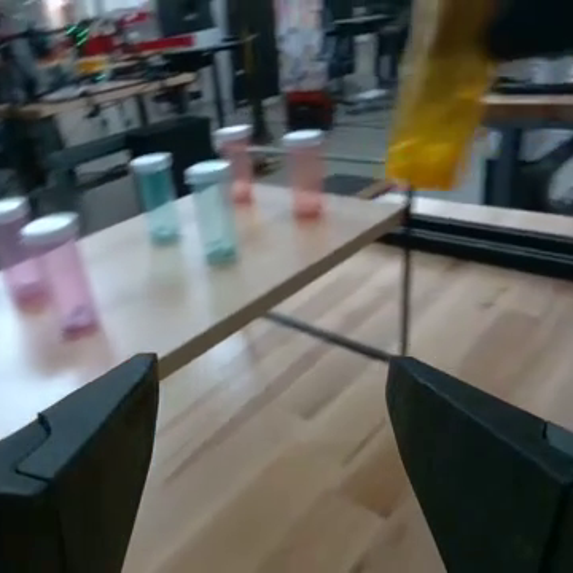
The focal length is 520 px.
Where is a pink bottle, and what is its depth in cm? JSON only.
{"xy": [50, 231], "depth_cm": 25.5}
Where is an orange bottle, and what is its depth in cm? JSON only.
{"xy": [446, 74], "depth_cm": 13.5}
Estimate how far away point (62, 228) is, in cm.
25.8
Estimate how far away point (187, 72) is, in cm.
374.1
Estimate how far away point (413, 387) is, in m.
0.094
